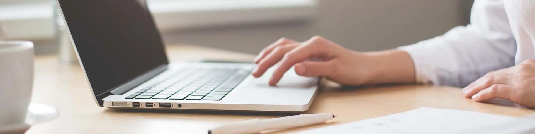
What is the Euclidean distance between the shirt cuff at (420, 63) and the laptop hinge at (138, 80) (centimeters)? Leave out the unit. 35.0
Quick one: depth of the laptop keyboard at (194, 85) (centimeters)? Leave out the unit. 84.5
